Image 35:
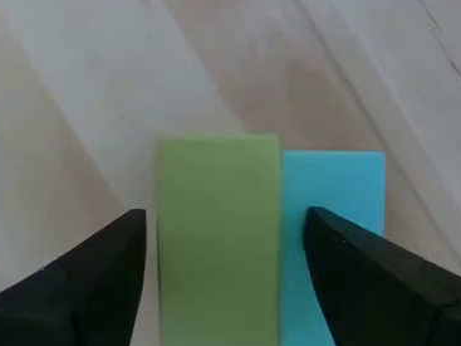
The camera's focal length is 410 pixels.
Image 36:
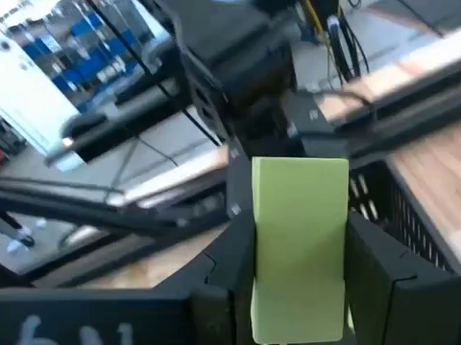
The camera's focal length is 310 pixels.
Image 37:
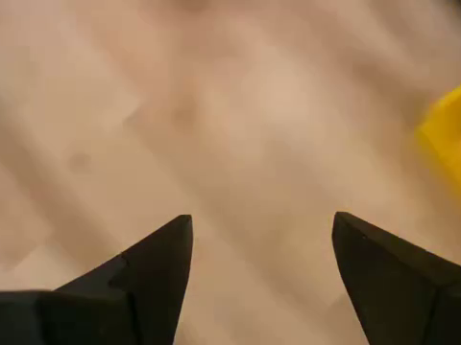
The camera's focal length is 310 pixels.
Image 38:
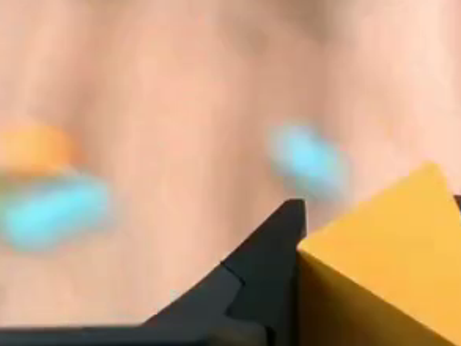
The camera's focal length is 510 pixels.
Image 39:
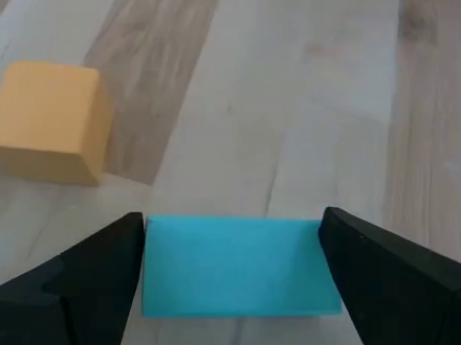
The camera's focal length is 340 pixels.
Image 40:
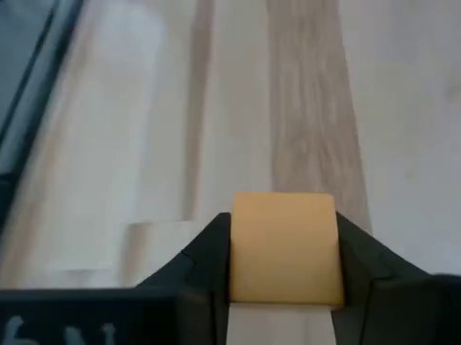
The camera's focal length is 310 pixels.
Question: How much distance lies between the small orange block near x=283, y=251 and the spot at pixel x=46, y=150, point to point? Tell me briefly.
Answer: Looks like 219 mm.

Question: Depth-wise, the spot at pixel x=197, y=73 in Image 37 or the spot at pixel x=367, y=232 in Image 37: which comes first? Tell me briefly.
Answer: The spot at pixel x=367, y=232 in Image 37.

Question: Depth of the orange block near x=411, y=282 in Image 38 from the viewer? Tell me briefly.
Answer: Roughly 72 mm.

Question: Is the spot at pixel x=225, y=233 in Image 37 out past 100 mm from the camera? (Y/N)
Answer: Y

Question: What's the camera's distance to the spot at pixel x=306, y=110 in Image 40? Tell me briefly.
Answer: Estimated at 173 mm.

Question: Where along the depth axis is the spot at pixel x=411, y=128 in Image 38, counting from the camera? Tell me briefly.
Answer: Estimated at 349 mm.

